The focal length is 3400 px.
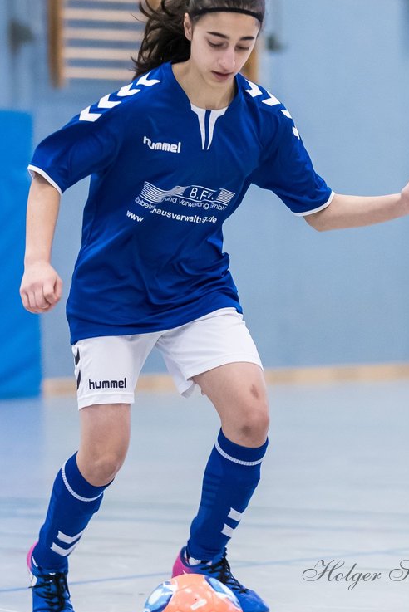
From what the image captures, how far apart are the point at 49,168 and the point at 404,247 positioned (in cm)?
2443

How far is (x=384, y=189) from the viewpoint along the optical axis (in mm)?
31411

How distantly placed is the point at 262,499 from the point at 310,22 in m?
18.1

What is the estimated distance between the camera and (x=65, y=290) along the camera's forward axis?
27.9 m

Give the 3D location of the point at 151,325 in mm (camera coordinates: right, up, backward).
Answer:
(-120, -44, -7750)

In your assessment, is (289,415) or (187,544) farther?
(289,415)

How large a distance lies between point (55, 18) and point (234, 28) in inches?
789

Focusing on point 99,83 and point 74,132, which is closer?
point 74,132

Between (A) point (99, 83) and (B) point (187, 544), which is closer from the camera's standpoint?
(B) point (187, 544)

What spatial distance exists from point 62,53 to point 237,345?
19.7m

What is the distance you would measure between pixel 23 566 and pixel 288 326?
20863 mm

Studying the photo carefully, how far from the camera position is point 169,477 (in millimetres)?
14273

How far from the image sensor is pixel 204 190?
7.79 m

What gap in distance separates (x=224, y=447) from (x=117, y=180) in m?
0.66

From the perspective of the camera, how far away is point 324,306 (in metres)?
31.0

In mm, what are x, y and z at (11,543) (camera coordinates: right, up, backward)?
(-609, -750, -10709)

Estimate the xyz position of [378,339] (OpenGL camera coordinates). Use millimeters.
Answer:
(1621, -309, -31614)

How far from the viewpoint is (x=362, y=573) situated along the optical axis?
9072 mm

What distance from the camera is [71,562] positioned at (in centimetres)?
984

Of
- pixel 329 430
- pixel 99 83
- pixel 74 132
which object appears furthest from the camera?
pixel 99 83

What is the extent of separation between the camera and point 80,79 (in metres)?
27.9

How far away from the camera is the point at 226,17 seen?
7.46 meters

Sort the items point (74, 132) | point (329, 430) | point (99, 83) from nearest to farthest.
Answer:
point (74, 132) → point (329, 430) → point (99, 83)
